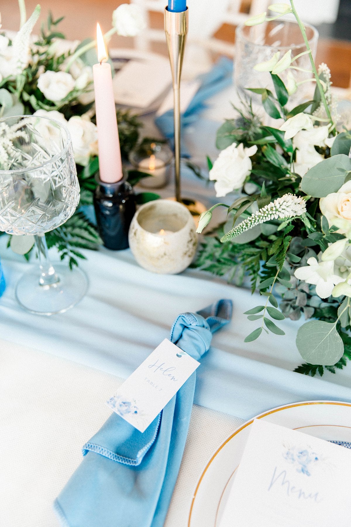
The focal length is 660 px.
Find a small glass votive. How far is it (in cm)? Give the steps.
Location: (163, 237)
Opposite edges: (157, 200), (169, 274)
Apparent span = sqrt((169 - 157)^2 + (274 - 200)^2) = 75 px
True span ≈ 8.0 cm
Depth = focal length * true span / apparent span = 660 * 8.0 / 75 = 70.4 cm
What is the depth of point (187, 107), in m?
0.926
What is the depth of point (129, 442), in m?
0.560
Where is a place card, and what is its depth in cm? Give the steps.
Location: (153, 384)
Opposite edges: (122, 417), (182, 351)
Apparent span = sqrt((182 - 122)^2 + (417 - 351)^2) = 89 px
True span ≈ 8.0 cm
Depth = focal length * true span / apparent span = 660 * 8.0 / 89 = 59.3 cm
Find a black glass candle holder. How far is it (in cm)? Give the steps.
Location: (114, 212)
Opposite edges: (113, 183), (115, 250)
Apparent span = sqrt((115 - 113)^2 + (250 - 183)^2) = 67 px
True span ≈ 7.3 cm
Depth = focal length * true span / apparent span = 660 * 7.3 / 67 = 71.9 cm
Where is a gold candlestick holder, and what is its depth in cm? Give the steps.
Location: (175, 67)
Opposite edges: (173, 12), (194, 219)
Apparent span = sqrt((194 - 173)^2 + (219 - 12)^2) = 208 px
True span ≈ 20.8 cm
Depth = focal length * true span / apparent span = 660 * 20.8 / 208 = 66.0 cm
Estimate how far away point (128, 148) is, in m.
0.856
